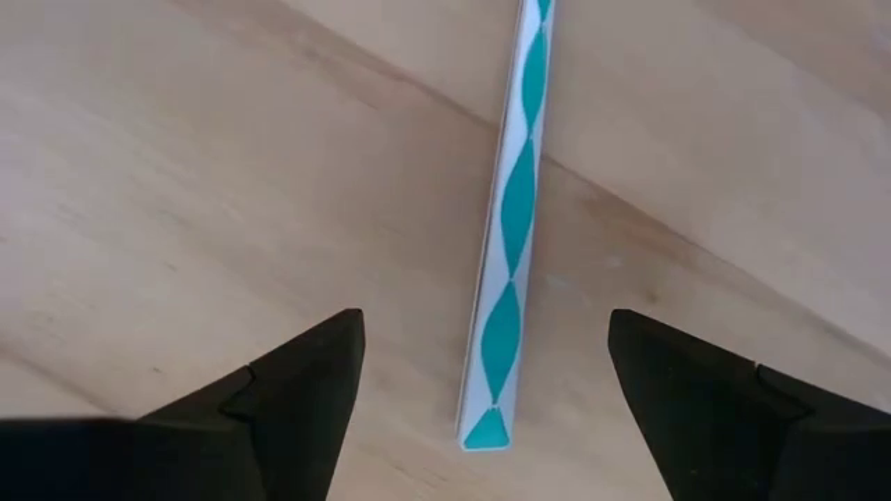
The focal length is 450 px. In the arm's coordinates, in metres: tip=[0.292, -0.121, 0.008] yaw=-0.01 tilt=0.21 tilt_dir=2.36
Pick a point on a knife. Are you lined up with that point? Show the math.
Knife: at (507, 244)
Spot straight below the gripper: (492, 324)
Offset right in the picture ≈ 0.003 m
Offset up in the picture ≈ 0.020 m
Picture right, in the arm's axes = (cos(yaw), sin(yaw)) = (cos(-0.01), sin(-0.01)) = (1.000, -0.010)
Picture up, in the arm's axes = (-sin(yaw), cos(yaw)) = (0.010, 1.000)
Move = offset right · picture right + offset up · picture up = 0.003 · (1.000, -0.010) + 0.020 · (0.010, 1.000) = (0.003, 0.020) m
Goal = tip + move = (0.292, -0.121) + (0.003, 0.020) = (0.295, -0.101) m
Length of the move = √(0.003² + 0.020²) = 0.02022 m
Lined up (within 0.02 m)? 0.02022 ≥ 0.02, so no
